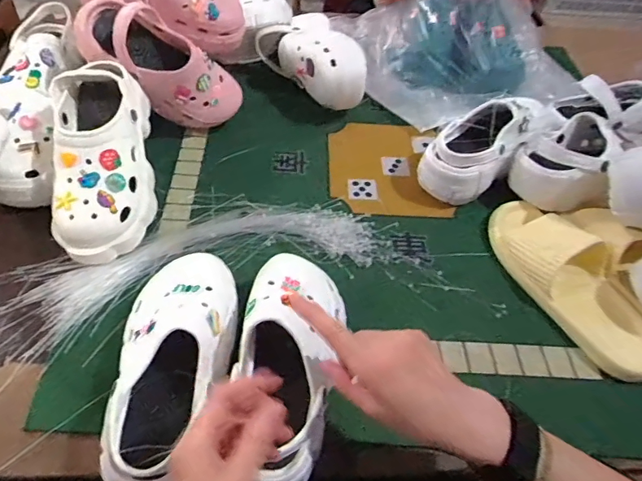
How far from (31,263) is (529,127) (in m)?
0.726

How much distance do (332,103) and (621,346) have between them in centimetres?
55.6

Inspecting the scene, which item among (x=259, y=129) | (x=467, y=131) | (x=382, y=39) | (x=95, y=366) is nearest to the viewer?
(x=95, y=366)

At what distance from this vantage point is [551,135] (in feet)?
2.368

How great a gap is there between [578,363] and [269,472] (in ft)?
1.275

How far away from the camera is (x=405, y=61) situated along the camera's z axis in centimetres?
86.6

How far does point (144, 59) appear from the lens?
68.7 centimetres

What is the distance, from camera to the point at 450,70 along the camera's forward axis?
2.816ft

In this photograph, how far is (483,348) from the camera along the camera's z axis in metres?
0.574

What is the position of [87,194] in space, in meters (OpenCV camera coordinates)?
(-0.282, -0.056, 0.555)

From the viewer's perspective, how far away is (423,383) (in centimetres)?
36.2

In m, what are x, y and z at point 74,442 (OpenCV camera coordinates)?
(-0.249, 0.204, 0.463)

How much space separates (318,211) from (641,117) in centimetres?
52.3

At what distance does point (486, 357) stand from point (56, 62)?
2.523 ft

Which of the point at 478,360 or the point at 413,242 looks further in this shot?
the point at 413,242

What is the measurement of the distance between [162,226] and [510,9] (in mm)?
759

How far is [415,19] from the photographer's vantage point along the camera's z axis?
90.1 cm

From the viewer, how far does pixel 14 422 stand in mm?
472

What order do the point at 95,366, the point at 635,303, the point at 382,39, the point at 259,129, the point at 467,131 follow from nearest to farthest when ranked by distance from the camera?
the point at 95,366
the point at 635,303
the point at 467,131
the point at 259,129
the point at 382,39

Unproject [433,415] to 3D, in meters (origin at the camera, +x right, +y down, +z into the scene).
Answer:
(0.082, 0.130, 0.355)

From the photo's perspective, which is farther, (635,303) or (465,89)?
(465,89)

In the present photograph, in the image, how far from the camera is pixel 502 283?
0.639m
